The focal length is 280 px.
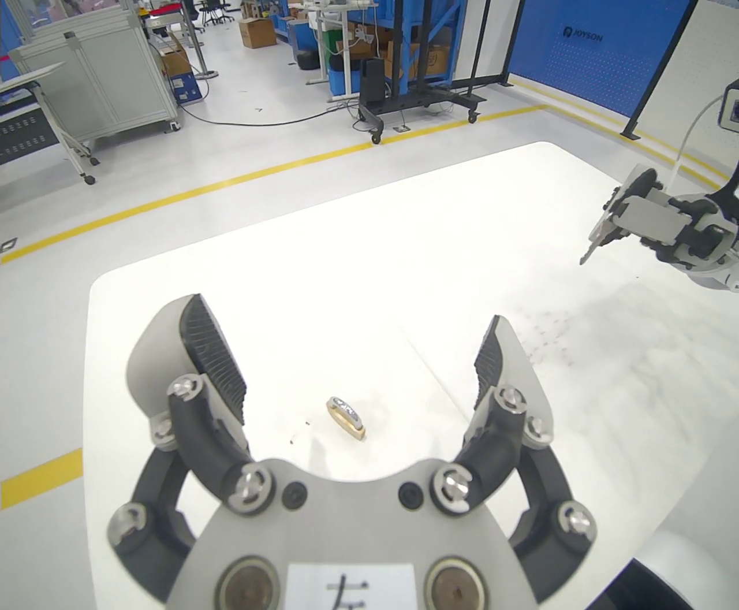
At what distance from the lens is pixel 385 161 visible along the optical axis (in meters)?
2.00

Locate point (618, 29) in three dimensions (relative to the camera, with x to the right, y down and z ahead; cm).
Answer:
(215.0, -229.0, 192.5)

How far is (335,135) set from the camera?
2.29 meters

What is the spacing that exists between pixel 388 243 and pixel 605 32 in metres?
3.41

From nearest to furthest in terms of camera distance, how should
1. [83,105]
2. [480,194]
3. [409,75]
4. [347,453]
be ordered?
[347,453] < [480,194] < [83,105] < [409,75]

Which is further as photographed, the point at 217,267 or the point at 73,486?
the point at 73,486

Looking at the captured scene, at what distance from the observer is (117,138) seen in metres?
2.40

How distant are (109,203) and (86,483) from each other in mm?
2272

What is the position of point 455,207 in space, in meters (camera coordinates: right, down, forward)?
(0.174, -0.176, 0.492)

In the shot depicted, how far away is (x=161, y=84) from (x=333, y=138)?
1.58 m

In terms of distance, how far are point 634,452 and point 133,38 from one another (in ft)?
11.29

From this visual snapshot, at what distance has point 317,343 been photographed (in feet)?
1.11

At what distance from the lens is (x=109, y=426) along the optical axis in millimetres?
279

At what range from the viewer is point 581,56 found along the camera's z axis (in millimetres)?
2260

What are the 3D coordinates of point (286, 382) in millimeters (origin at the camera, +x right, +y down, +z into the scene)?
(-82, 87, 312)

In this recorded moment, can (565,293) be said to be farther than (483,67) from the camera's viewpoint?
No

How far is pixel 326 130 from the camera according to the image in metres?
2.36

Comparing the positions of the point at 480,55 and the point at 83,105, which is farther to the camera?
the point at 480,55

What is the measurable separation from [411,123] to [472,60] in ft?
3.87

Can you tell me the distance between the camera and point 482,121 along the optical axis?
237.3cm

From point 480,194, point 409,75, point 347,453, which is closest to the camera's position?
point 347,453

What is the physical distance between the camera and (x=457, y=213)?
18.99 inches

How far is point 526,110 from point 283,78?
113.03 inches
